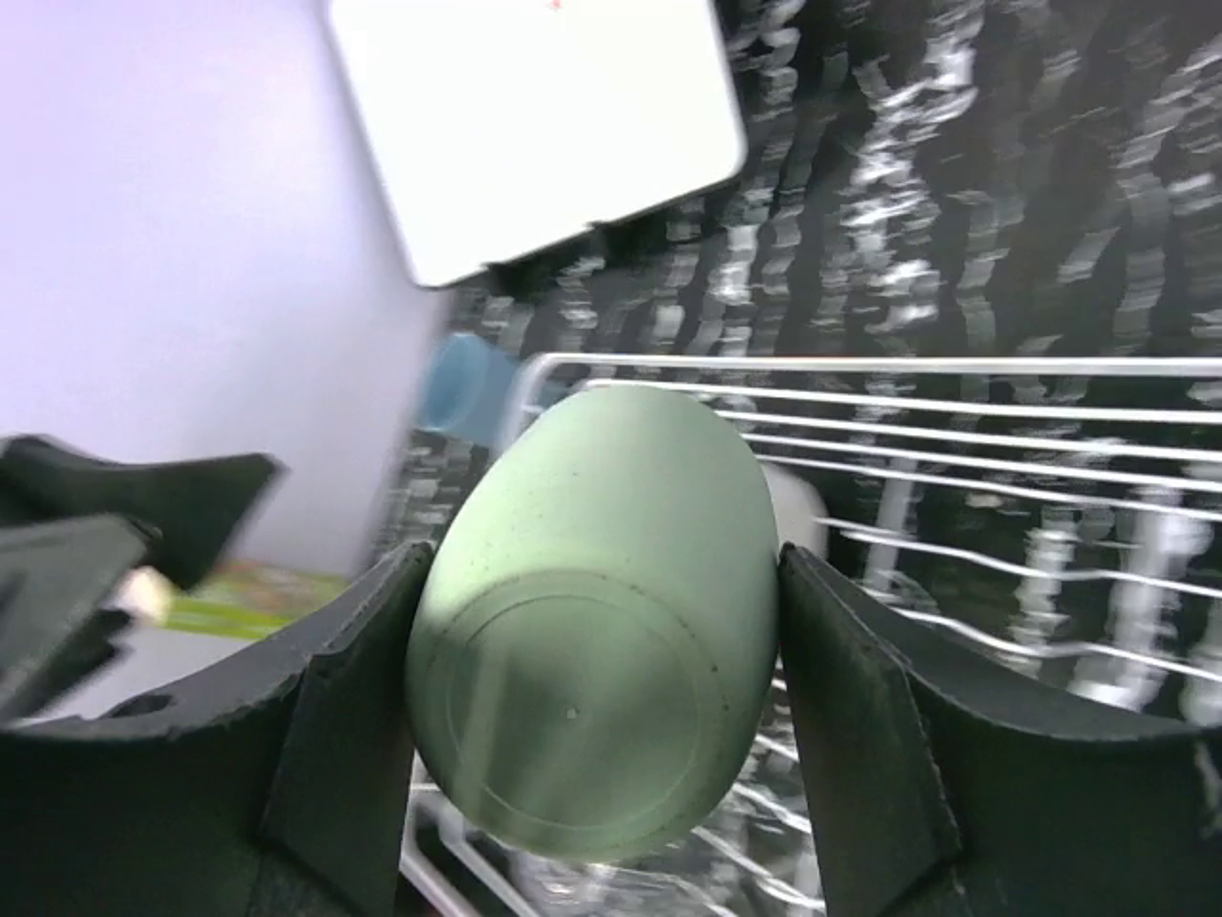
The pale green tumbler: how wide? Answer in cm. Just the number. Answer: 5.4
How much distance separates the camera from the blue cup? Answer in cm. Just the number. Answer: 58.8
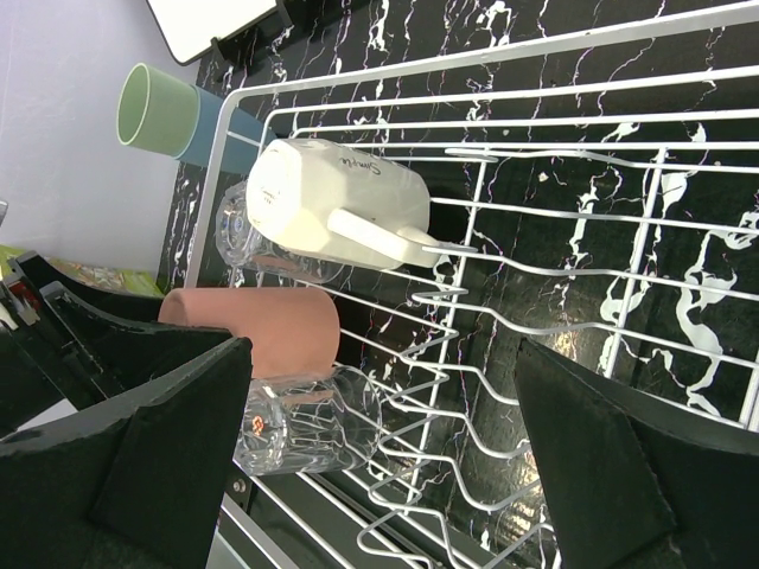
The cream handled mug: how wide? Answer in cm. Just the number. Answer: 7.3
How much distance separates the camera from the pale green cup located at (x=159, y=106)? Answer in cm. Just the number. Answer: 42.1
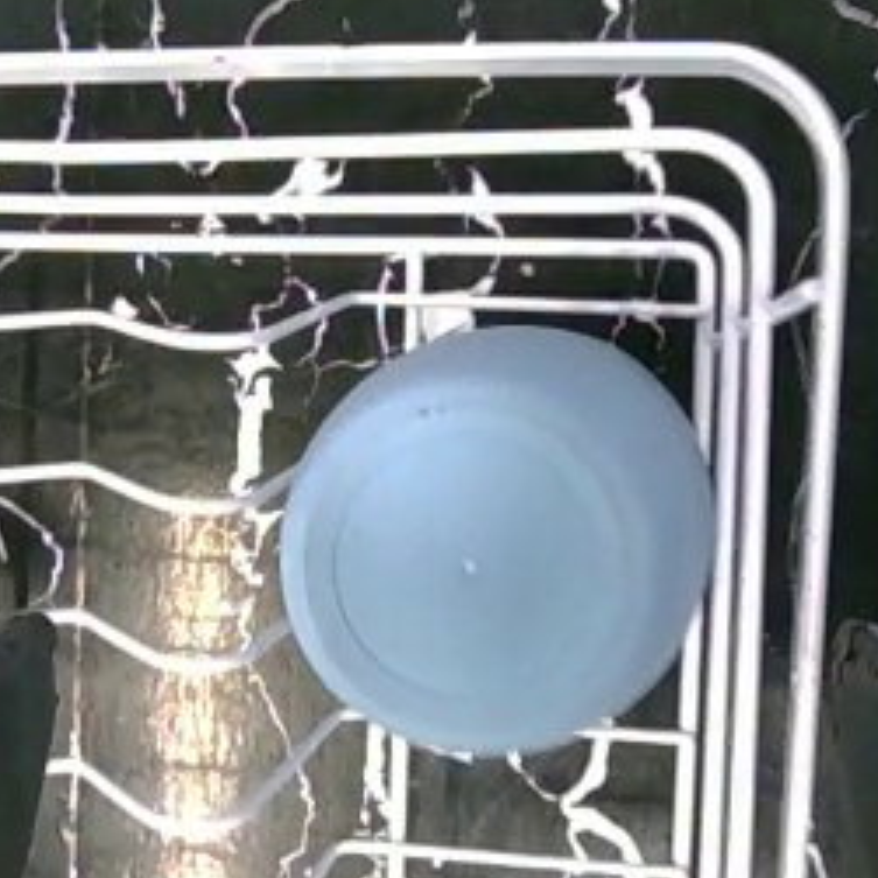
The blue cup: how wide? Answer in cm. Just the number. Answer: 6.4
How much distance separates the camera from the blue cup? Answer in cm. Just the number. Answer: 18.4
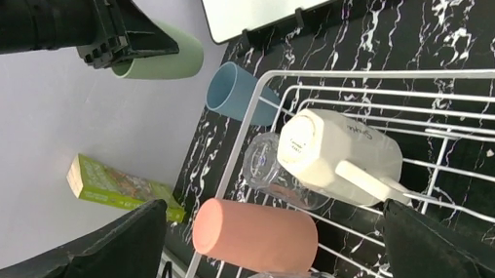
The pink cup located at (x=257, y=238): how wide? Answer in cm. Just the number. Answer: 7.0
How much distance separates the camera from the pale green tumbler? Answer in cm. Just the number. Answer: 48.2
